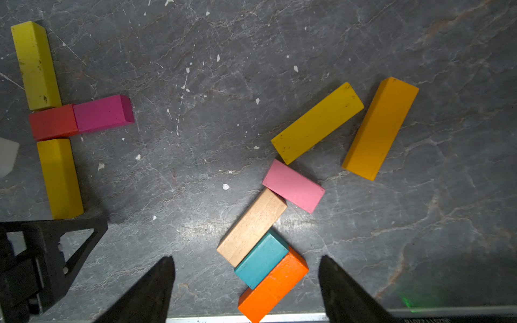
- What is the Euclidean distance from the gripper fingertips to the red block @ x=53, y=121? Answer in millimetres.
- 272 mm
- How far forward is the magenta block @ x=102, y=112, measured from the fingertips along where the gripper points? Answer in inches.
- 5.5 in
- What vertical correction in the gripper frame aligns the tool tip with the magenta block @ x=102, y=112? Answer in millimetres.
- 43 mm up
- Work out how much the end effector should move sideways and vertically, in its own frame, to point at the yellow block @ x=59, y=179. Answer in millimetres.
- 229 mm to the left, then 27 mm down
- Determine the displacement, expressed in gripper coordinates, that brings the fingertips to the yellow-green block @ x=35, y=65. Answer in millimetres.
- 246 mm to the left, then 88 mm up, then 164 mm forward
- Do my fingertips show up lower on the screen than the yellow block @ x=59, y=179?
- yes
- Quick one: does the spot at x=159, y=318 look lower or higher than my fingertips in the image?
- lower
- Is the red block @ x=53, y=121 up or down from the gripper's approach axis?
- up
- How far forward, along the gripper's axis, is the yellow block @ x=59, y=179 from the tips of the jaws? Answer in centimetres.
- 12.0 cm
